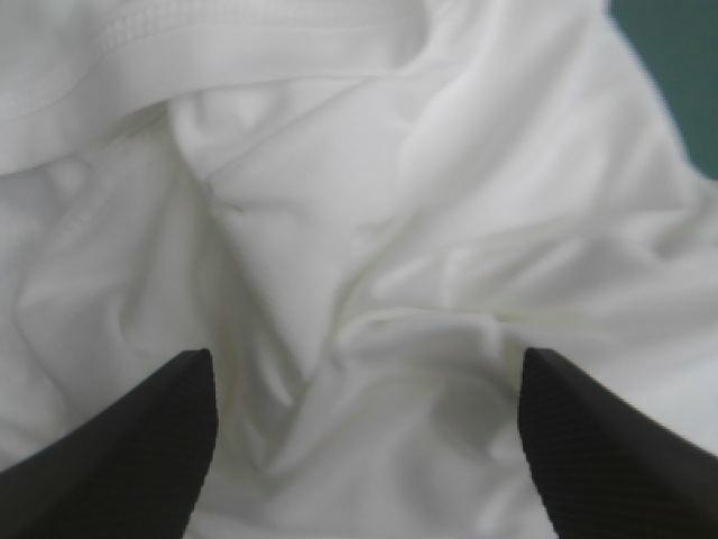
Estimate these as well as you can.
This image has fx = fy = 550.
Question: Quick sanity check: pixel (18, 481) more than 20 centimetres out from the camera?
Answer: no

